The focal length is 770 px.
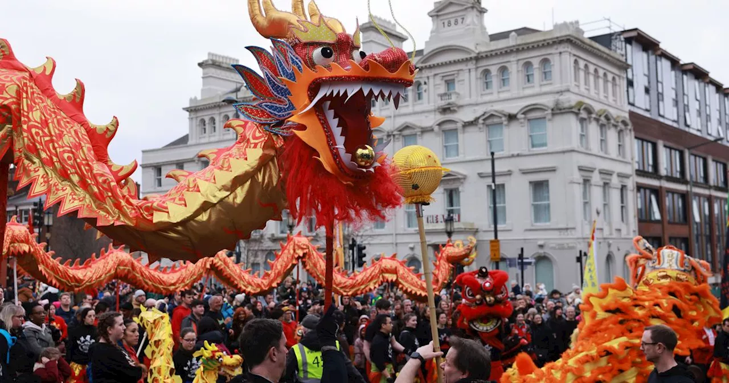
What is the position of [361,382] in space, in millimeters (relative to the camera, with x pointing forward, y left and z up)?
(6723, 22, -1654)

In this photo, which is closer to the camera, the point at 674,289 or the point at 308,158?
the point at 308,158

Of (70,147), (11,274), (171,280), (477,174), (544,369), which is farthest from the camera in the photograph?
(477,174)

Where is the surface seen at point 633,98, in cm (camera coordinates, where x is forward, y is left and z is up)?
(4219, -1466, 507)

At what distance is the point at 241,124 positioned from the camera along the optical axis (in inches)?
238

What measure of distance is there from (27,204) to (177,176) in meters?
41.8

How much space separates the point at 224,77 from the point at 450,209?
1828cm

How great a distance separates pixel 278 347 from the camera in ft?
12.2

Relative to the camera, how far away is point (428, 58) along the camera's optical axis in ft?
127

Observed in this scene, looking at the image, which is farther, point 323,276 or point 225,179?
point 323,276

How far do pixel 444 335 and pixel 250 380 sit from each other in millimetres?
6275

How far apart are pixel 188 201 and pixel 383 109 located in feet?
115

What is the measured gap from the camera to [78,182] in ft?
17.1

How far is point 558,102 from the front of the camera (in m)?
35.1

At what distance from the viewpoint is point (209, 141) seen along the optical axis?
1750 inches

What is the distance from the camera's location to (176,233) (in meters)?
5.40

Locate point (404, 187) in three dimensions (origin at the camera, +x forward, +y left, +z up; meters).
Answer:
(7.36, -0.38, 0.04)

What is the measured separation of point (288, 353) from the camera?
21.3ft

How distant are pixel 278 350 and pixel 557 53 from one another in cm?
3360

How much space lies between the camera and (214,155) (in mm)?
5938

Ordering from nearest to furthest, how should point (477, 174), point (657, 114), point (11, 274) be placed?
point (11, 274)
point (477, 174)
point (657, 114)

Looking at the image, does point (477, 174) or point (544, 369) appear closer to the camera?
point (544, 369)

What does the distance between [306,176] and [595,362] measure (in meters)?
3.10
